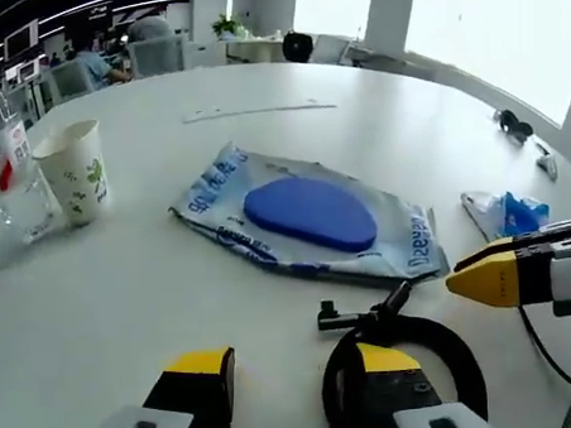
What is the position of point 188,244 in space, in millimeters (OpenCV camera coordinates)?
(-74, 22, 194)

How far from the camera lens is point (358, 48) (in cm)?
251.2

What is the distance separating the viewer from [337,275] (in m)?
0.181

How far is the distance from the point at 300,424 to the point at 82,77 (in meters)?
2.301

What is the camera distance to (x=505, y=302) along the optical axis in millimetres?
103

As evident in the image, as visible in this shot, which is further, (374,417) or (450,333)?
(450,333)

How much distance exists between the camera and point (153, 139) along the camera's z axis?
13.46 inches

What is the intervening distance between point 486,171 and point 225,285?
0.460 meters

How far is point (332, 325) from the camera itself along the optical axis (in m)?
0.140

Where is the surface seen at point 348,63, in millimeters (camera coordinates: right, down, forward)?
(687, -1684, 2586)

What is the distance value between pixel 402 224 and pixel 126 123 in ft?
1.523

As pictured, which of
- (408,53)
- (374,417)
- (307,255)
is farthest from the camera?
(408,53)

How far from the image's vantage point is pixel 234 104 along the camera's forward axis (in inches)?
18.30

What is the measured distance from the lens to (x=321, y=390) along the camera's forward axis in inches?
4.69

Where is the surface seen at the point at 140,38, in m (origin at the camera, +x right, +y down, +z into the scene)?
(-1.277, -1.607, 1.752)

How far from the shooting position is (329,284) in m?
0.175

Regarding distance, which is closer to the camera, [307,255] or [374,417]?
[374,417]

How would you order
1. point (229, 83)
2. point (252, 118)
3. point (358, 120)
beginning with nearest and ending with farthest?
point (252, 118)
point (358, 120)
point (229, 83)

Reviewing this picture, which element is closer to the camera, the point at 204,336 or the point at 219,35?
the point at 204,336

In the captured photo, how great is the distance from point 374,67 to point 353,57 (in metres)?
0.374

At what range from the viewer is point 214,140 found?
0.337m

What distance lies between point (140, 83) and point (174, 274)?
78.7cm

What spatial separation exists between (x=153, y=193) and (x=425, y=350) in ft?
0.871
